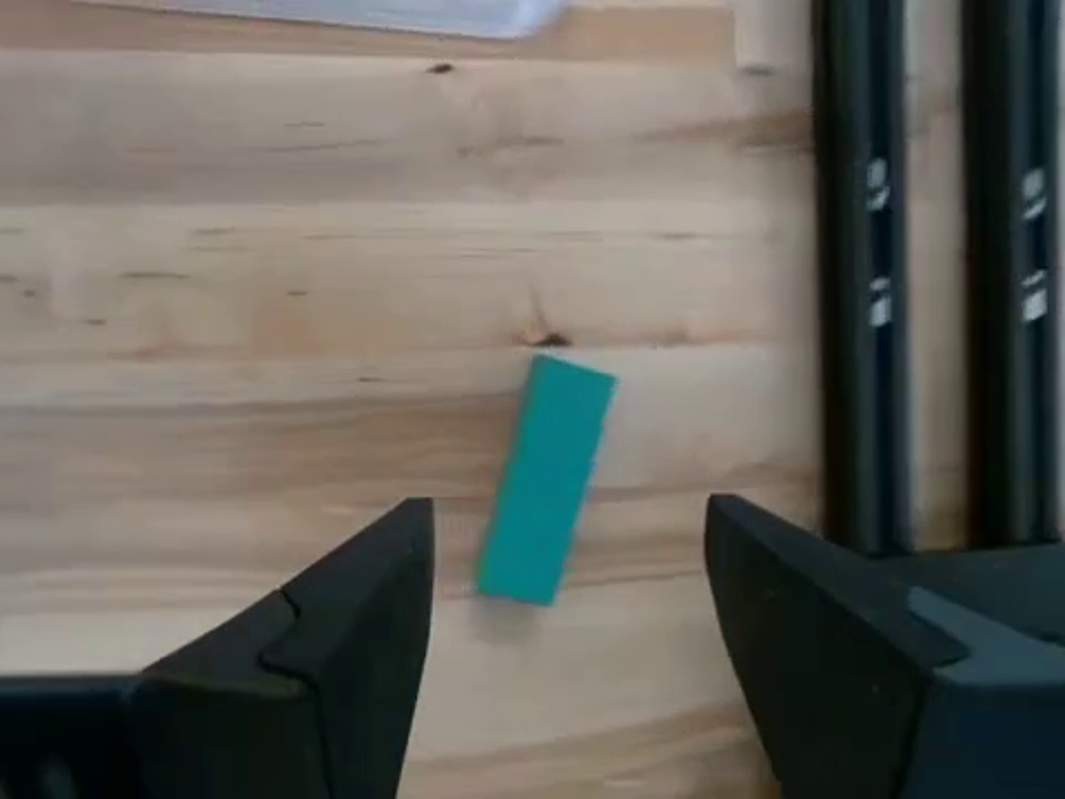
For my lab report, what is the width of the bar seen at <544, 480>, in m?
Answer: 0.025 meters
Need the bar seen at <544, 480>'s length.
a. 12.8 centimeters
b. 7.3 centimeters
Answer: b.
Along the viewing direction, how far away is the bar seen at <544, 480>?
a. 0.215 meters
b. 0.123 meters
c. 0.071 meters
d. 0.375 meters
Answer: a.
